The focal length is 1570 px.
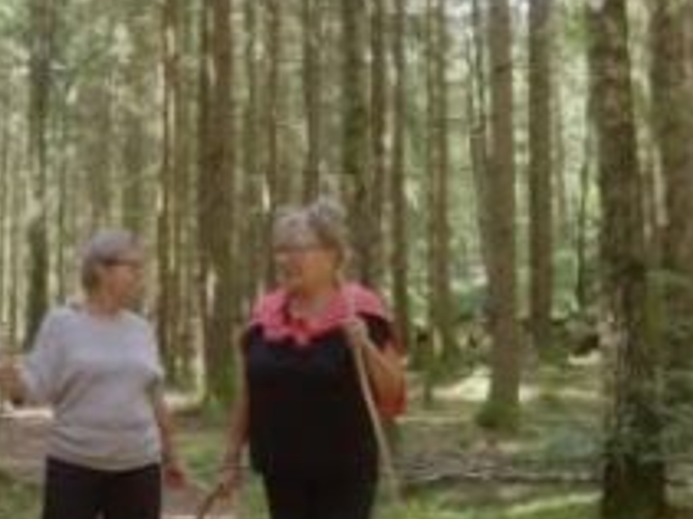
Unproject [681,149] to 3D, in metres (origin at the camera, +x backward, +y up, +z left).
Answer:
(-17.45, 1.19, -3.58)

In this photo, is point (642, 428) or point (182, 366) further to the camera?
point (182, 366)

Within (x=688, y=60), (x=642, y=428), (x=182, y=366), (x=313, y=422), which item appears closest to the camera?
(x=313, y=422)

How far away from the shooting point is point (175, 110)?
30.0m

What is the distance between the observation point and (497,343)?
2152 cm

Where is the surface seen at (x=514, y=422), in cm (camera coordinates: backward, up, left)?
(-2174, -221, -224)

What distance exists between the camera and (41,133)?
107 feet

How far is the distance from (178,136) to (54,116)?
14495mm

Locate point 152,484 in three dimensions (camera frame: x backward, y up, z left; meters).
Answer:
(-7.17, -1.04, 0.89)

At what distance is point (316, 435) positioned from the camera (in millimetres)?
6541

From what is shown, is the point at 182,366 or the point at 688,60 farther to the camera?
the point at 182,366

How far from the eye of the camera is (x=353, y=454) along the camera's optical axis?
6.56m

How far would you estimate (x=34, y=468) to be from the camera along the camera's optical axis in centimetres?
2076

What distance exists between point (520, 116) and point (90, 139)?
15.9 m

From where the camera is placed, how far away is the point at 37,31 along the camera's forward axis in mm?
35305

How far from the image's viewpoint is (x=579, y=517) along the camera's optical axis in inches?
538

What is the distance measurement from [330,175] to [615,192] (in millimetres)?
27824

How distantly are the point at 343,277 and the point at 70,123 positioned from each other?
42.0m

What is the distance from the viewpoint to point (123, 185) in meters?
47.7

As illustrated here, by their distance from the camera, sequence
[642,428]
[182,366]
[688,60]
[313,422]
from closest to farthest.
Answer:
[313,422], [642,428], [688,60], [182,366]

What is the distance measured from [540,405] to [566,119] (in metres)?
35.6

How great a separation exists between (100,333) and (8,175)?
51.6 meters

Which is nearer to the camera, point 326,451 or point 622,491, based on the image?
point 326,451
